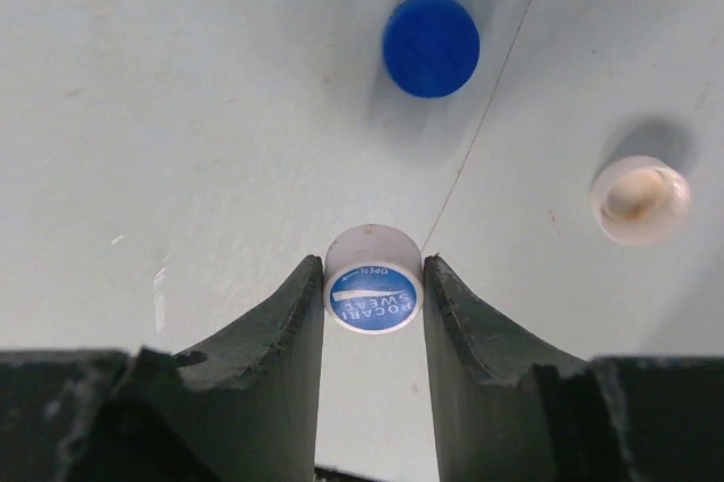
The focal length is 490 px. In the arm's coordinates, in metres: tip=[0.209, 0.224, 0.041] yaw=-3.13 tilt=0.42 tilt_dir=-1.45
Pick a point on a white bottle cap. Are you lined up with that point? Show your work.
White bottle cap: at (373, 259)
Where the gripper would land: (374, 267)
Gap right in the image ~ 0.000 m
Gap up in the image ~ 0.011 m
Image right, in the arm's axes = (cos(yaw), sin(yaw)) = (cos(-3.13), sin(-3.13)) = (-1.000, -0.012)
Image up, in the arm's axes = (-sin(yaw), cos(yaw)) = (0.012, -1.000)
Move = gap right * image right + gap up * image up = 0.000 * (-1.000, -0.012) + 0.011 * (0.012, -1.000) = (0.000, -0.011) m
Target = tip + move = (0.209, 0.224) + (0.000, -0.011) = (0.209, 0.213) m
Length of the move = sqrt(0.000**2 + (-0.011)**2) = 0.011 m
Lined up (within 0.02 m)? 0.011 < 0.02, so yes
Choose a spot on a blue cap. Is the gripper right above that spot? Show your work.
Blue cap: at (431, 37)
Where the gripper would land: (374, 267)
Gap right in the image ~ 0.016 m
Gap up in the image ~ 0.063 m
Image right, in the arm's axes = (cos(yaw), sin(yaw)) = (cos(-3.13), sin(-3.13)) = (-1.000, -0.012)
Image up, in the arm's axes = (-sin(yaw), cos(yaw)) = (0.012, -1.000)
Move = gap right * image right + gap up * image up = 0.016 * (-1.000, -0.012) + 0.063 * (0.012, -1.000) = (-0.015, -0.063) m
Target = tip + move = (0.209, 0.224) + (-0.015, -0.063) = (0.194, 0.161) m
Length of the move = sqrt((-0.015)**2 + (-0.063)**2) = 0.065 m
Lined up (within 0.02 m)? 0.065 >= 0.02, so no
